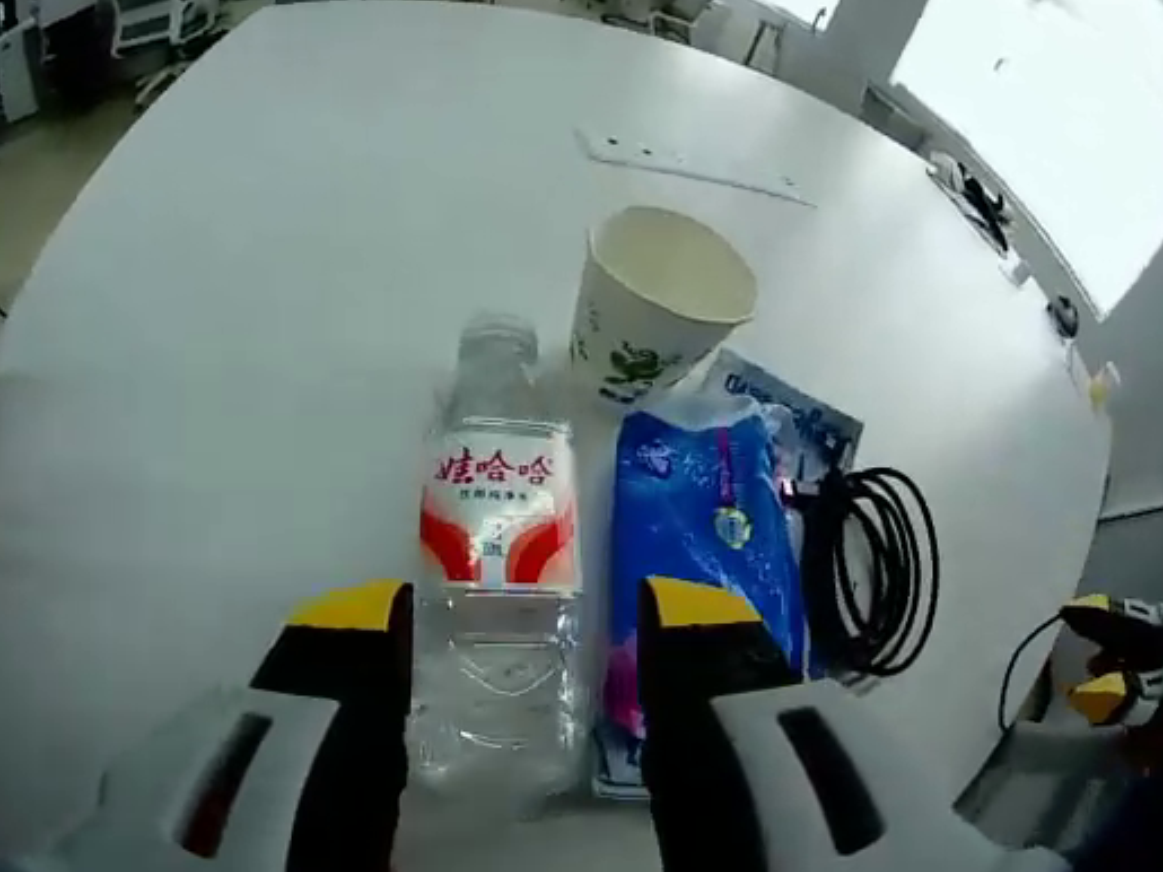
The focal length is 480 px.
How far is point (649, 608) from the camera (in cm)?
8.9
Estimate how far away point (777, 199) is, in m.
0.417
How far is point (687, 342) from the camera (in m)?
0.171
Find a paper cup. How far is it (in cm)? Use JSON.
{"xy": [669, 288], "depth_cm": 19.4}
